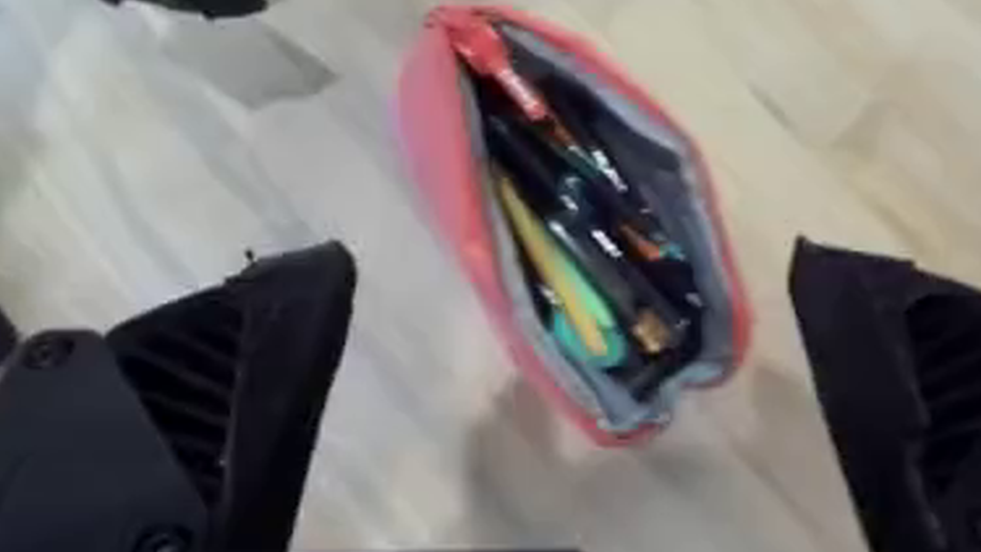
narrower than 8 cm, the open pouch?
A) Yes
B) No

B

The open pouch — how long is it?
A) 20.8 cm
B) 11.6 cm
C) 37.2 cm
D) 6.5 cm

A

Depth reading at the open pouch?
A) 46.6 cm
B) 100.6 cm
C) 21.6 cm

A

